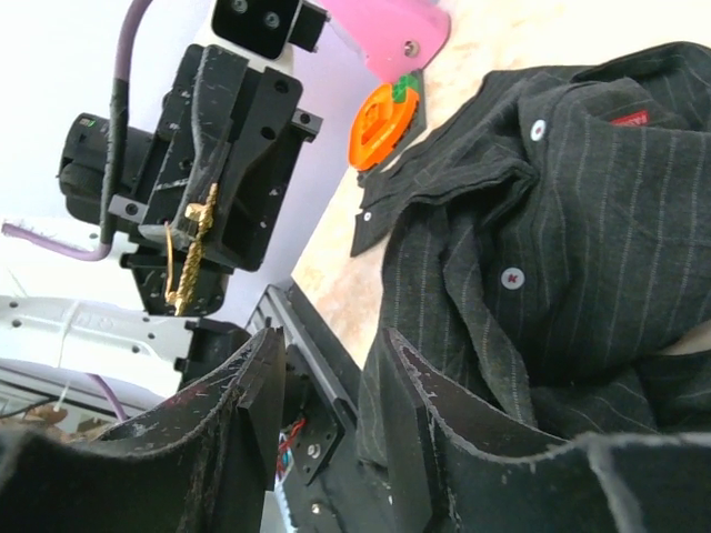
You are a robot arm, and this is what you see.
How far would the fingers have to move in a straight line to touch the garment at [594, 210]? Answer in cm.
Answer:
14.2 cm
